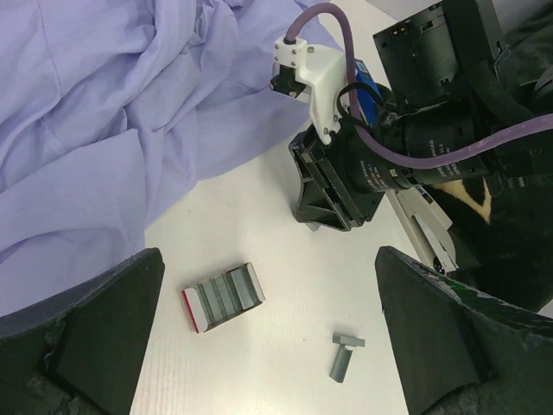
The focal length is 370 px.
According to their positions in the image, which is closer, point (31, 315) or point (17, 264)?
point (31, 315)

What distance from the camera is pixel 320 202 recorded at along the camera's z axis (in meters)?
0.366

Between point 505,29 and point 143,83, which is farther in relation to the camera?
point 505,29

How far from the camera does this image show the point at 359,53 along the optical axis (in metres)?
0.584

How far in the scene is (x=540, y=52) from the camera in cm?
53.7

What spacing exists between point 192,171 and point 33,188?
0.404 ft

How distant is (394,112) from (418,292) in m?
0.212

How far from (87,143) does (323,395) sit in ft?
1.023

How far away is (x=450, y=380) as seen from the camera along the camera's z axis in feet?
0.288

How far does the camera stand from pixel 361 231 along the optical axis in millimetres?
471

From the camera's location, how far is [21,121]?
0.215 meters

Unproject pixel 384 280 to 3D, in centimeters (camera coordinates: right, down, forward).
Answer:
(4.0, 2.7, 13.9)

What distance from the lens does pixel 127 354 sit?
0.112 m

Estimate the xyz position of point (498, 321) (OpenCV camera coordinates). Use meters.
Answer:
(0.046, 0.023, 0.076)

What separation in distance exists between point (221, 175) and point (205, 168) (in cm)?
3.2

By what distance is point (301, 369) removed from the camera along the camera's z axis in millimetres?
363

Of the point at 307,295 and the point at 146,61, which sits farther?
the point at 307,295

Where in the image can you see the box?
(193, 313)
